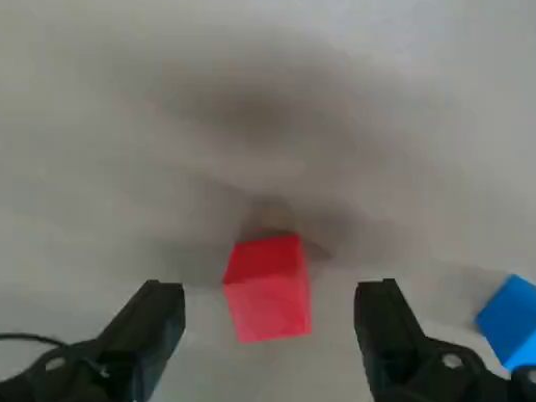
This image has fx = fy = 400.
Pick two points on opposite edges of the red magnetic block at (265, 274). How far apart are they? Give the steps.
Physical size ≈ 5.3 cm
Edges: (262, 230), (271, 339)
Size in pixels = √((271 - 262)² + (339 - 230)²) = 109 px
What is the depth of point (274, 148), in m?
0.193
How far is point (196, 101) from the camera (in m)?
0.186
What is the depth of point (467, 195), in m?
0.201
